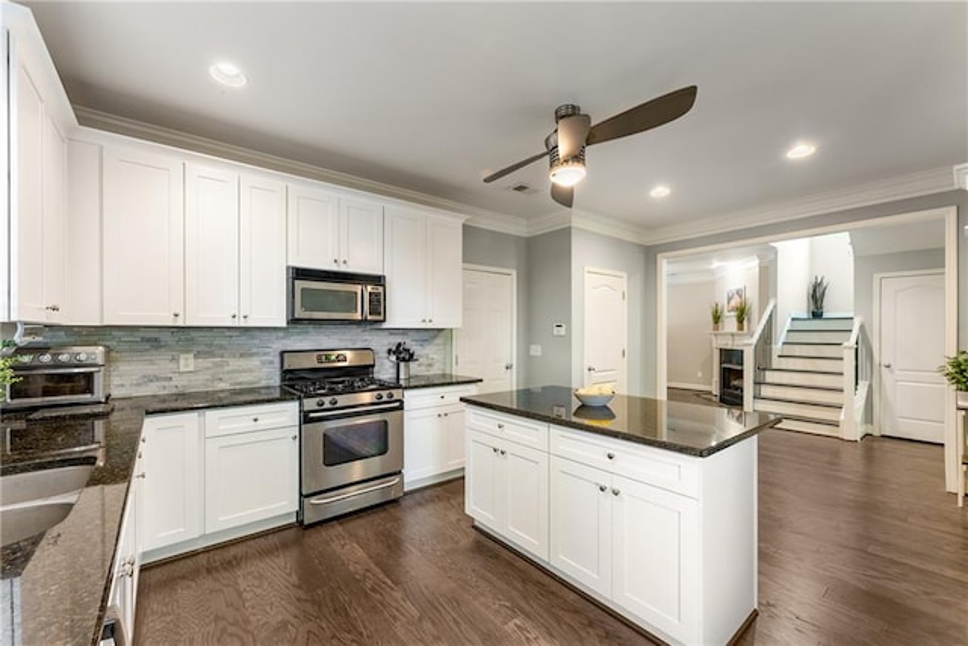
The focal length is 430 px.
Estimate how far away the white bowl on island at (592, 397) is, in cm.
241.0
